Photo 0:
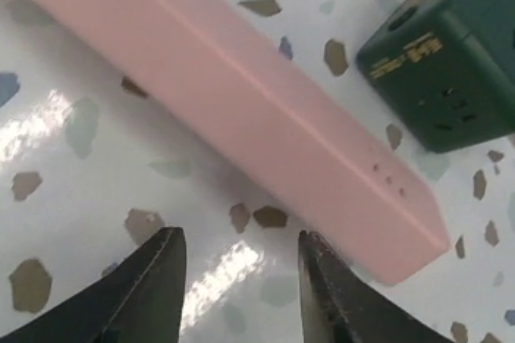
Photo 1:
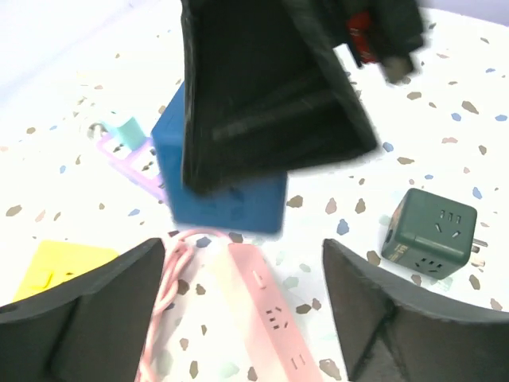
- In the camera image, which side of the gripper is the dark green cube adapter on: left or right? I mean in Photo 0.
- right
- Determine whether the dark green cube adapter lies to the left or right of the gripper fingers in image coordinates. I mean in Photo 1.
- right
